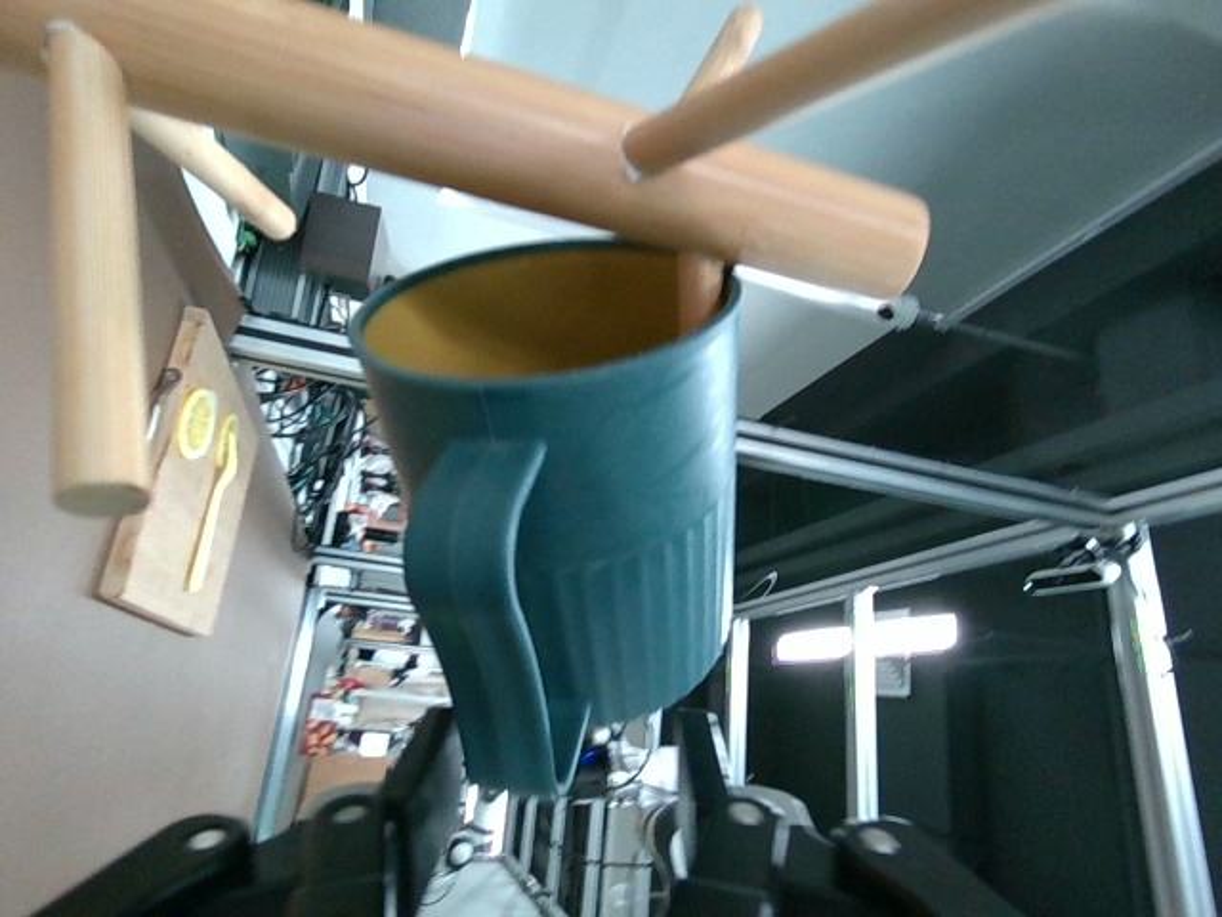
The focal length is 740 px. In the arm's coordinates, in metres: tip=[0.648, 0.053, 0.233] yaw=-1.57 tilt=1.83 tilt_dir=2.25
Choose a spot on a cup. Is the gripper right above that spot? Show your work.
Cup: at (558, 428)
Where the gripper would land: (570, 746)
Offset right in the image ≈ 0.066 m
Offset up in the image ≈ -0.038 m, ignoring height (the point only appears above the landing spot because of the viewpoint)
Image right, in the arm's axes = (cos(yaw), sin(yaw)) = (cos(-1.57), sin(-1.57)) = (0.001, -1.000)
Image up, in the arm's axes = (-sin(yaw), cos(yaw)) = (1.000, 0.001)
Move = offset right · image right + offset up · image up = 0.066 · (0.001, -1.000) + (-0.038) · (1.000, 0.001) = (-0.038, -0.066) m
Goal = tip + move = (0.648, 0.053) + (-0.038, -0.066) = (0.610, -0.013) m
Distance to move = √((-0.038)² + (-0.066)²) = 0.076 m
Lined up (within 0.02 m)? 0.076 ≥ 0.02, so no
